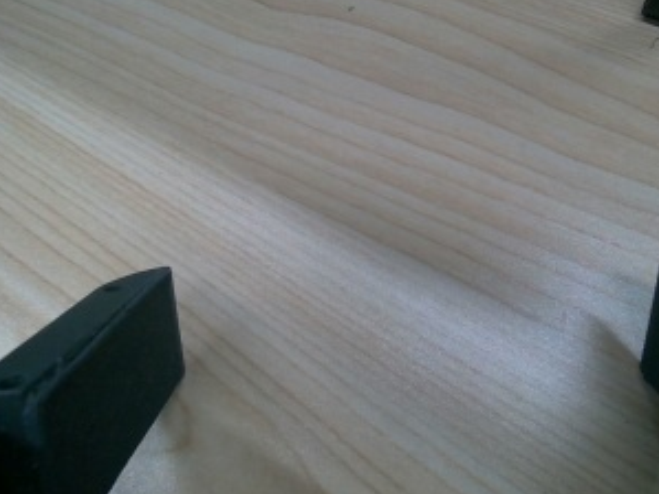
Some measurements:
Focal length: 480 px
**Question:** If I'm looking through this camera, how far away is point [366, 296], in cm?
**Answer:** 11.5 cm

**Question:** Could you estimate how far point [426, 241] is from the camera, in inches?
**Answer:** 4.8 in

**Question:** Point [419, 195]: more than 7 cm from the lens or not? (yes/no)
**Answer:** Yes

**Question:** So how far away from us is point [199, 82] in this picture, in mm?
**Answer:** 153 mm

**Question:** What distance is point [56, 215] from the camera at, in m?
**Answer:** 0.131 m

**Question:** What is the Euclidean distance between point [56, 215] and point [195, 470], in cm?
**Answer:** 8.0 cm

